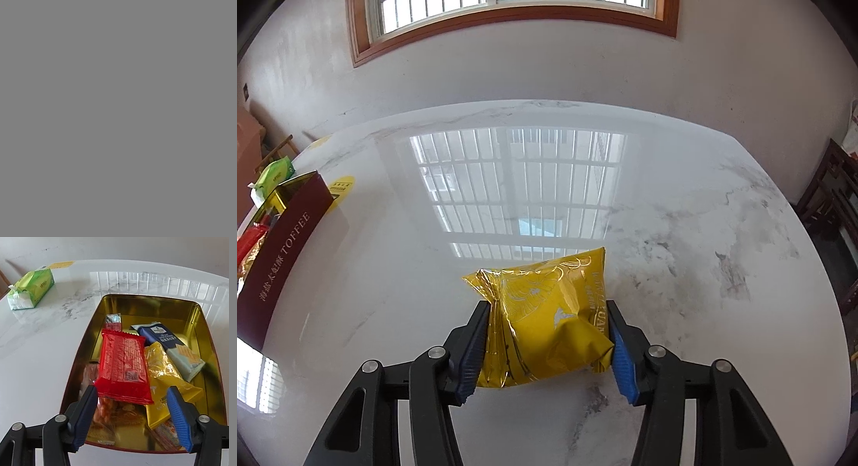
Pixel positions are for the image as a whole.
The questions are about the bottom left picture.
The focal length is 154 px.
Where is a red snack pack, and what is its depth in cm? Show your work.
Pixel: (123, 369)
Edges: (99, 363), (147, 369)
Apparent size = sqrt((147 - 99)^2 + (369 - 363)^2) = 48 px
True size: about 5.2 cm
Depth = focal length * true size / apparent size = 154 * 5.2 / 48 = 16.7 cm
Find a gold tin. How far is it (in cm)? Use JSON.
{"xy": [213, 354], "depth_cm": 18.4}
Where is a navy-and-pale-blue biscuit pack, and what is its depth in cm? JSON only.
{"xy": [170, 346], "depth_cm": 21.0}
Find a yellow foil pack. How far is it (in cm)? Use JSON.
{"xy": [165, 374], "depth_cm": 16.6}
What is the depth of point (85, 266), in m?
0.486
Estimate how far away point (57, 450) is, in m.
0.051
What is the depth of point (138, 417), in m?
0.171
